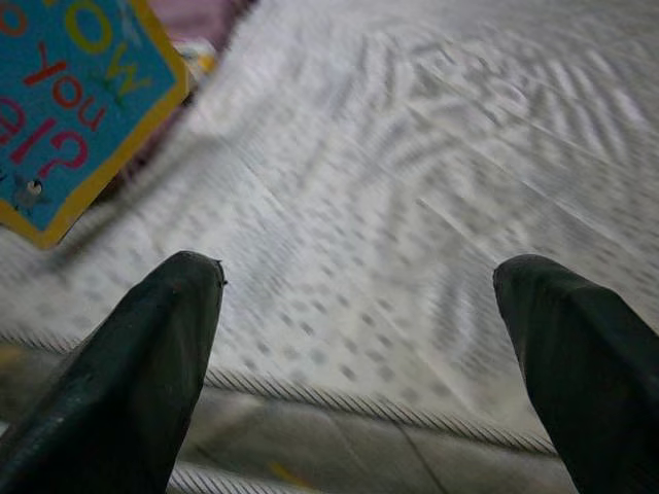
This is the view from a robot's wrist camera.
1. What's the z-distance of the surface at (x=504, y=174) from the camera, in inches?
14.7 in.
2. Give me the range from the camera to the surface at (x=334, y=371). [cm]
23.9 cm.
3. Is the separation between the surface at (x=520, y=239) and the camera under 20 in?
Yes.
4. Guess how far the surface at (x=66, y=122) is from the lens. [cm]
26.2 cm.
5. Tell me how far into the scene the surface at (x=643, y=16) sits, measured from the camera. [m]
0.708 m.
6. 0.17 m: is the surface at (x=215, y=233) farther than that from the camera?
Yes.
